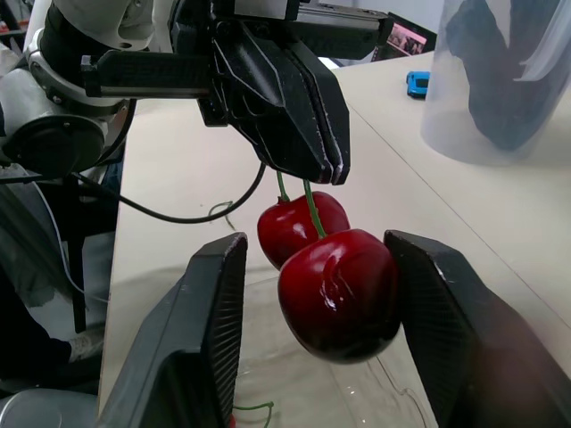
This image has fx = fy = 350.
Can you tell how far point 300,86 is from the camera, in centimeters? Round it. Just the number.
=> 9
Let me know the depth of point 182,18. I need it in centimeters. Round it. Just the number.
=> 12
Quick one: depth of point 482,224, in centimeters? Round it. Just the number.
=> 38
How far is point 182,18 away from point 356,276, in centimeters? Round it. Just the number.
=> 10
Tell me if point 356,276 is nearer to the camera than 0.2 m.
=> yep
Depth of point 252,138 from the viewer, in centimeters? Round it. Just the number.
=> 10
